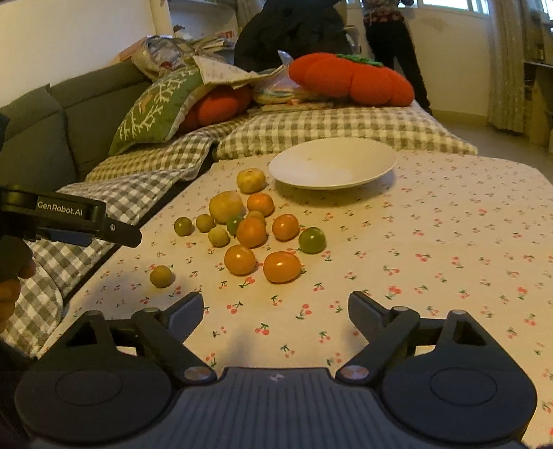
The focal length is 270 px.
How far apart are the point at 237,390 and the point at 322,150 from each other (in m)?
0.492

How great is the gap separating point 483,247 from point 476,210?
87 mm

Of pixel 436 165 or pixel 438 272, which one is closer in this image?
pixel 438 272

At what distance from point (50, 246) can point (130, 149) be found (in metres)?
0.574

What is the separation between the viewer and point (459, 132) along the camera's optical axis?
1657 millimetres

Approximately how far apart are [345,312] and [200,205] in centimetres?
33.9

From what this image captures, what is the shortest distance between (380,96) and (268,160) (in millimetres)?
340

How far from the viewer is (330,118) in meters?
0.577

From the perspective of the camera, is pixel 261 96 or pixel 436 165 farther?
pixel 261 96

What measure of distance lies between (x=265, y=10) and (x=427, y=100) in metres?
1.471

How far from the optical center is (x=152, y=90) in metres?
0.677

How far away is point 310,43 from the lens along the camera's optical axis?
1093 mm

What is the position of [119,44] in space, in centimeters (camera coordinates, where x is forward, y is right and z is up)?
(107.0, -90.6, 105.1)

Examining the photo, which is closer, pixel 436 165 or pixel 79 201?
pixel 79 201

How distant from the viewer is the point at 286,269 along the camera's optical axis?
0.872ft

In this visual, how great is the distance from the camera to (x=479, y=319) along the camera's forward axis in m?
0.179

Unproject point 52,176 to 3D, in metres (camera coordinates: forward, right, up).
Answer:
(0.646, -0.755, 0.170)

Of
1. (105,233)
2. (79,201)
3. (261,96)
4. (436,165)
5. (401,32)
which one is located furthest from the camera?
(401,32)

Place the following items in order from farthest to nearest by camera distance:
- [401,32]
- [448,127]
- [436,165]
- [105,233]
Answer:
[448,127] → [401,32] → [436,165] → [105,233]

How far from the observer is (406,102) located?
2.006 feet

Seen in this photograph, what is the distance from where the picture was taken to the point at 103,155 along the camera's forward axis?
82.4cm

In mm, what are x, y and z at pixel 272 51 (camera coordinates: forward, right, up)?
(1183, -19, 908)

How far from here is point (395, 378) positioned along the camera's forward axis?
0.050 meters
